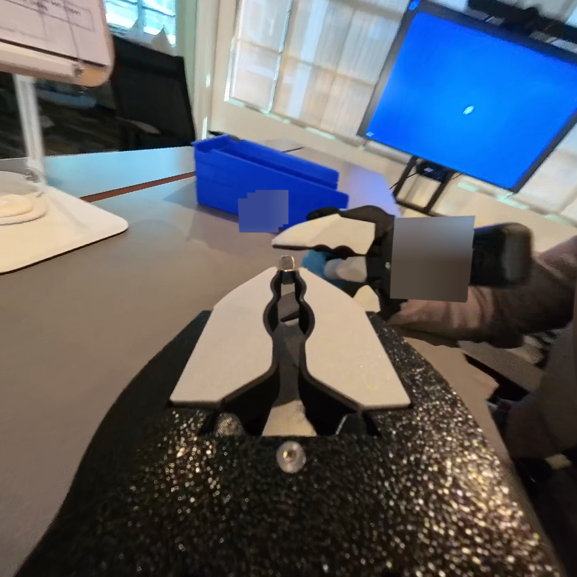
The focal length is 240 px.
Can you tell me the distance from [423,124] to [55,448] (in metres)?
3.005

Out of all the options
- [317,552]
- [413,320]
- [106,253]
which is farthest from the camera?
[413,320]

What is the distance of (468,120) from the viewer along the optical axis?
2.166m

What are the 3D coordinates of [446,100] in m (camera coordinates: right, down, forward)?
(1.388, -1.656, 2.132)

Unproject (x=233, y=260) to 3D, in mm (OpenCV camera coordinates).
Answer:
(-79, -41, 353)

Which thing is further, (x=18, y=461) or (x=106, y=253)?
(x=106, y=253)

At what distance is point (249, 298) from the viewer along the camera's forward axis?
102 mm

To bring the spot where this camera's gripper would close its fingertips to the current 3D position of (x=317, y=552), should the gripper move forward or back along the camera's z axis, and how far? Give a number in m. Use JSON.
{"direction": "back", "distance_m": 0.105}

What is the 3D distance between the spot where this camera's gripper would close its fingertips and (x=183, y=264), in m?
0.217

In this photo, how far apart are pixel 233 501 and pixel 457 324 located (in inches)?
14.62

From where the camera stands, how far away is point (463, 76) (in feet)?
6.656

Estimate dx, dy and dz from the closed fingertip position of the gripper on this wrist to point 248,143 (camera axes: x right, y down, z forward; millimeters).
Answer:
(-94, -332, 424)

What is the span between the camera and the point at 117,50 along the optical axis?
3.755ft

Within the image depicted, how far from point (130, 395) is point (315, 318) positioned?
6.2cm

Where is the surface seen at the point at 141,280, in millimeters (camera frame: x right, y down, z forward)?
(-163, -9, 268)

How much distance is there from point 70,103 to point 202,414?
334.6 centimetres

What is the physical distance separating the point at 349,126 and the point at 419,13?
5.423 ft

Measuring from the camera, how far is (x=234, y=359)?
75mm

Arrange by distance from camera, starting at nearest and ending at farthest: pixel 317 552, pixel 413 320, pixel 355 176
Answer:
pixel 317 552 < pixel 413 320 < pixel 355 176

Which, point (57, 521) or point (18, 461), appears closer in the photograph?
point (57, 521)

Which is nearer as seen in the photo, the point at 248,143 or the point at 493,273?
the point at 493,273

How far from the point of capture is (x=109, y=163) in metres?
0.497

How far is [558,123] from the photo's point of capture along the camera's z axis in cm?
204.5

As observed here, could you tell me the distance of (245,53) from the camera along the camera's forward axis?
3435 millimetres

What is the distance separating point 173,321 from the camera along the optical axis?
0.238 m

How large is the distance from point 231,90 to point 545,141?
3.912 metres

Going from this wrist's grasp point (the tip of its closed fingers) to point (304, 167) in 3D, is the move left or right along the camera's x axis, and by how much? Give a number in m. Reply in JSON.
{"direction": "right", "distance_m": 0.038}
